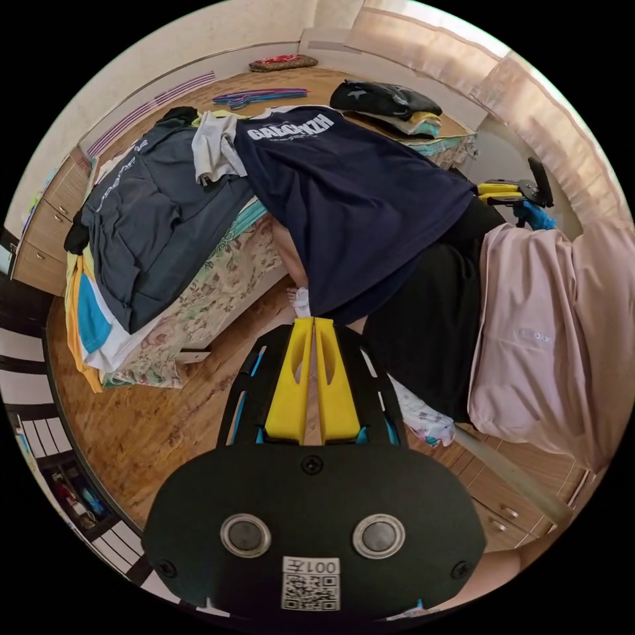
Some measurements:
Say which is more distant from the camera: the bed near (218, 278) or the spot at pixel (303, 198).
[A] the spot at pixel (303, 198)
[B] the bed near (218, 278)

[B] the bed near (218, 278)

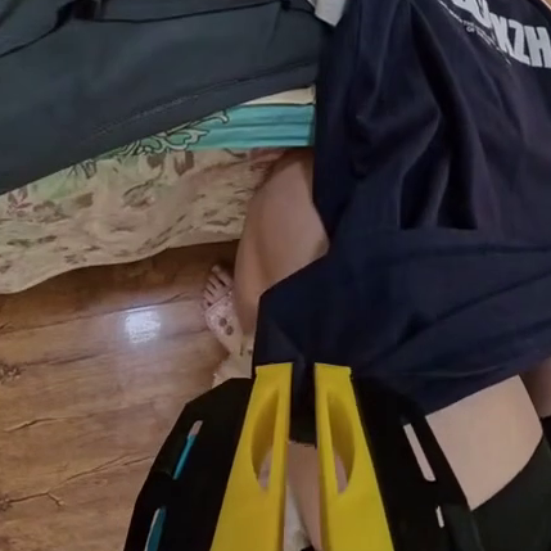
Say which is more distant from the camera: the spot at pixel (466, 135) or the spot at pixel (501, 432).
[A] the spot at pixel (466, 135)
[B] the spot at pixel (501, 432)

[A] the spot at pixel (466, 135)

